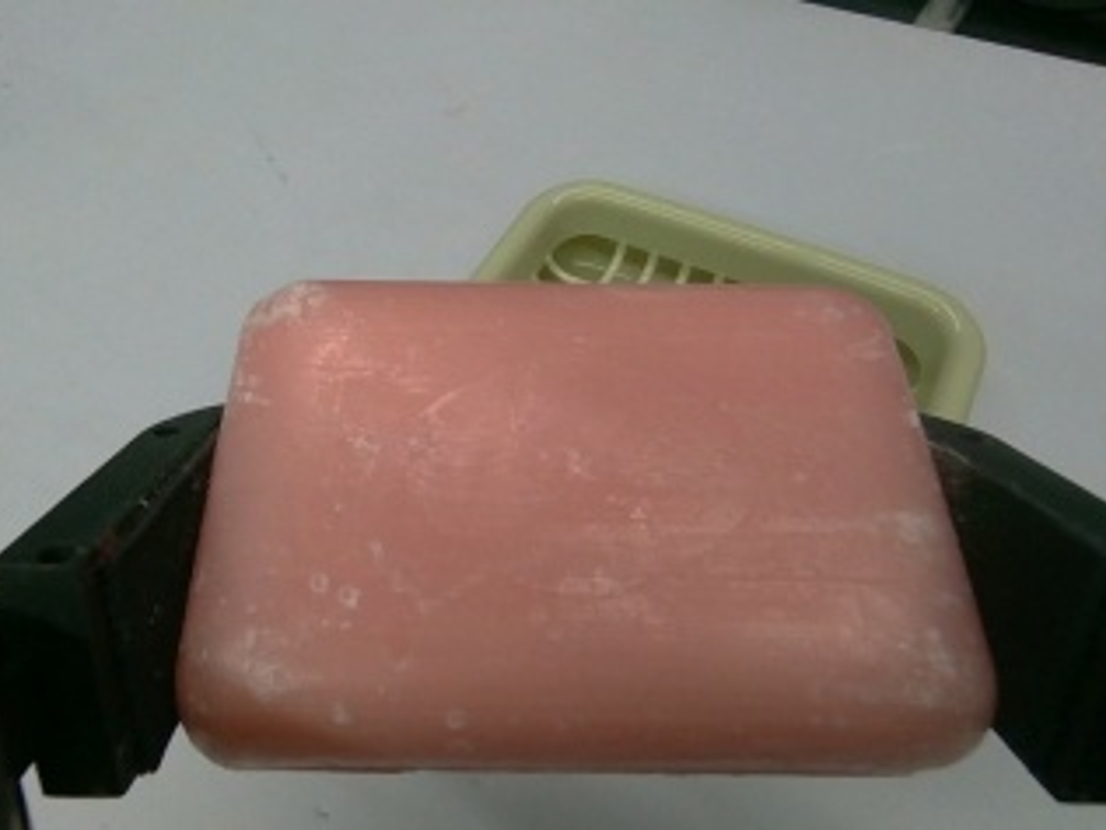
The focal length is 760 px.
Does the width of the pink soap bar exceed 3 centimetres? Yes
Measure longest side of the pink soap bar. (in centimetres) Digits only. 7.2
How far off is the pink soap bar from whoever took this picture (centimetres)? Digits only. 7.1
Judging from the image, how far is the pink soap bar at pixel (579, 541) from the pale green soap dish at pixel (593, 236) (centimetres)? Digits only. 16.6
